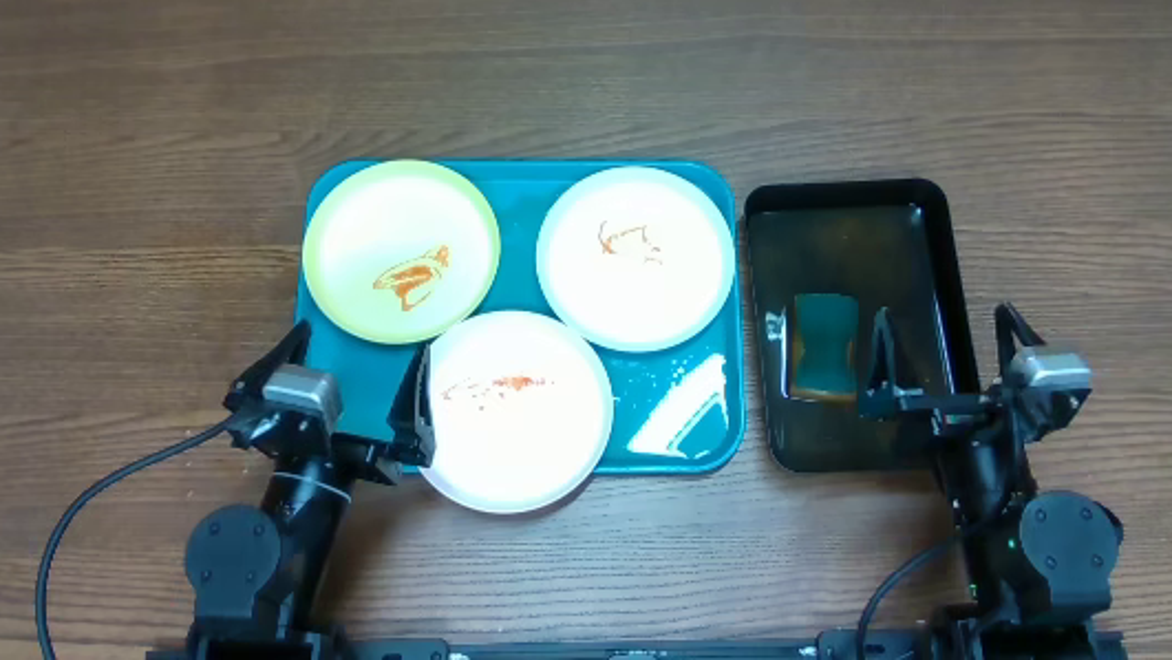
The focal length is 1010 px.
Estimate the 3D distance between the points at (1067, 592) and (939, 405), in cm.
14.6
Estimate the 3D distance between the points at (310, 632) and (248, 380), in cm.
18.1
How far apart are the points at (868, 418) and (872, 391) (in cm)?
2.9
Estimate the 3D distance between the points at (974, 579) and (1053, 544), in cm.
9.5
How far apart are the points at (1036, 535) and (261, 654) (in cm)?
48.0
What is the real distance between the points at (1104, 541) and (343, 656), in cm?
49.3
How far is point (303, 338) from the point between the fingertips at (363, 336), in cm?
4.9
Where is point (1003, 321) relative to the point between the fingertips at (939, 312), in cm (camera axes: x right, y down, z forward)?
4.9, 0.7, 0.3
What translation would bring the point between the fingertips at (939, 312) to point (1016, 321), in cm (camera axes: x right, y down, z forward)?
5.1, 0.6, -1.5
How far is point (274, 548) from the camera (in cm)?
59.6
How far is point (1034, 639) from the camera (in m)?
0.639
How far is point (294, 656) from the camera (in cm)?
64.2
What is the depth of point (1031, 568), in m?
0.588
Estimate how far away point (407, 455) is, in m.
0.725
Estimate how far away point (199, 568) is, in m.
0.592
